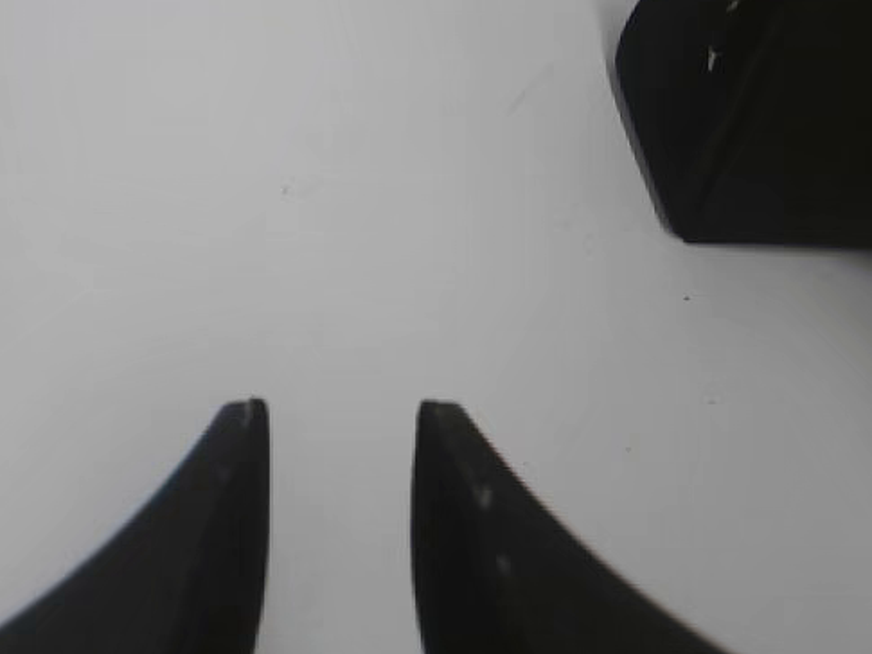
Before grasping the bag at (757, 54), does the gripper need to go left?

Nope.

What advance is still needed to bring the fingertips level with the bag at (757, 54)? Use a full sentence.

Along the gripper's pointing direction, the bag at (757, 54) lies ahead of the fingertips by 27.4 centimeters.

